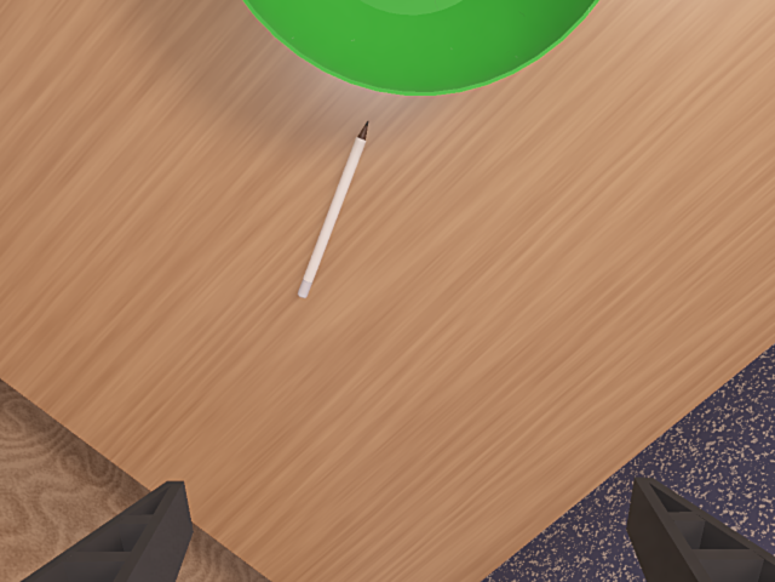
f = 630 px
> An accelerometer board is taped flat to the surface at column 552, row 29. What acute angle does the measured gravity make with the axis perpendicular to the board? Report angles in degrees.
74
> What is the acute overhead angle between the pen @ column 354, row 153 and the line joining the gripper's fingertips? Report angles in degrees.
67
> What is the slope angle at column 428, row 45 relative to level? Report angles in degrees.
46
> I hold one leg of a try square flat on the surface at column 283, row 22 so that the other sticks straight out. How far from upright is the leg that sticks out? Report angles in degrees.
68
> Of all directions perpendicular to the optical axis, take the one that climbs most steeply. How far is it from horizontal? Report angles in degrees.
17
